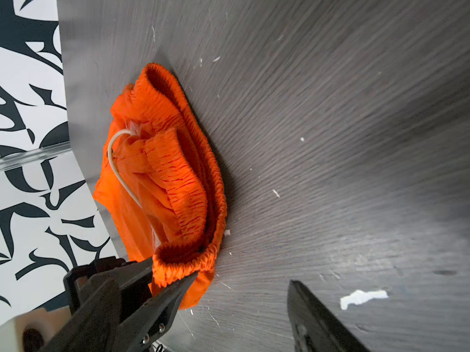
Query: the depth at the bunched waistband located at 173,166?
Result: approximately 0.194 m
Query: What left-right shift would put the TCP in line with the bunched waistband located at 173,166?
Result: left: 0.023 m
